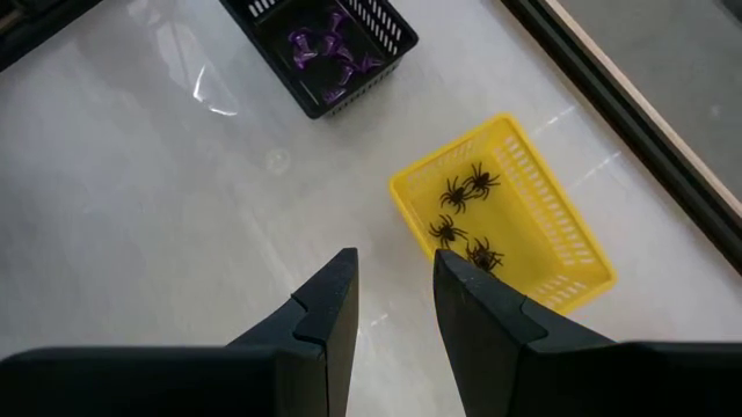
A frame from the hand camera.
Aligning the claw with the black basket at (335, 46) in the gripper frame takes 4.2cm left and 7.4cm up.
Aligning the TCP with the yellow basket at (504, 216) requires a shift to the right.
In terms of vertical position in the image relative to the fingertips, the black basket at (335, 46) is further up.
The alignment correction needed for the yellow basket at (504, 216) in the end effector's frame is 11.1cm right and 6.8cm down.
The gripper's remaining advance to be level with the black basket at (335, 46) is 30.1cm.
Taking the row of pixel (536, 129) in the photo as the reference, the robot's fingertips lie below it.
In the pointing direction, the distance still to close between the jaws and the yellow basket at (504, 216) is 21.4cm.
